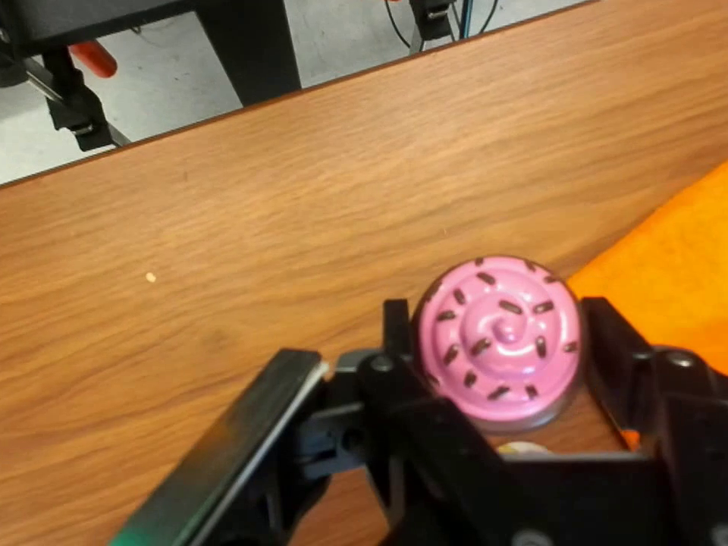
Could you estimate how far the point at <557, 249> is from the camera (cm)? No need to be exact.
It's 32 centimetres away.
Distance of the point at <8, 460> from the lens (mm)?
It's roughly 303 millimetres from the lens.
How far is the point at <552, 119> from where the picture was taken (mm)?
Approximately 324 millimetres.
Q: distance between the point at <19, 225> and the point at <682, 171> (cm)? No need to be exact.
38 centimetres or so.
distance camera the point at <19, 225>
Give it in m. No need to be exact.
The depth is 0.31 metres.
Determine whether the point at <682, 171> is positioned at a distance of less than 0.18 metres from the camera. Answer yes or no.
no
